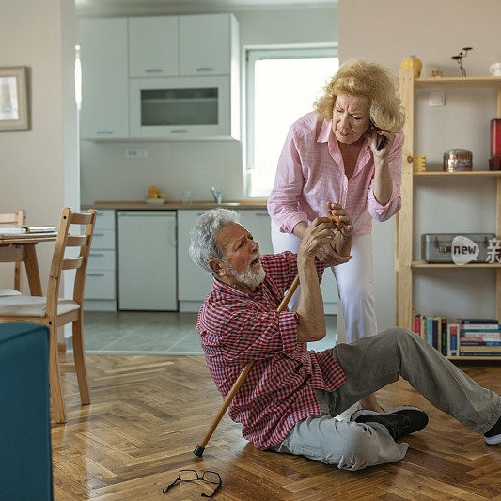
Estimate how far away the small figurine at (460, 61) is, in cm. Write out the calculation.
Edges: (468, 46), (461, 76)
Actual span ≈ 18.2 cm
Apparent span = sqrt((468 - 461)^2 + (76 - 46)^2) = 31 px
Focal length ≈ 650 px
Distance = focal length * actual span / apparent span = 650 * 18.2 / 31 = 381.6 cm
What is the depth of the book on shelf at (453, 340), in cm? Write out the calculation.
Edges: (453, 323), (453, 356)
Actual span ≈ 18.7 cm
Apparent span = 356 - 323 = 33 px
Distance = focal length * actual span / apparent span = 650 * 18.7 / 33 = 368.3 cm
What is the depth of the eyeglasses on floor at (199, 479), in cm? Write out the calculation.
Edges: (169, 483), (221, 488)
Actual span ≈ 16.3 cm
Apparent span = sqrt((221 - 169)^2 + (488 - 483)^2) = 52 px
Distance = focal length * actual span / apparent span = 650 * 16.3 / 52 = 203.8 cm
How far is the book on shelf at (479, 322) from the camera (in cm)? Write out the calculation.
Edges: (459, 321), (498, 321)
Actual span ≈ 22.1 cm
Apparent span = 498 - 459 = 39 px
Distance = focal length * actual span / apparent span = 650 * 22.1 / 39 = 368.3 cm
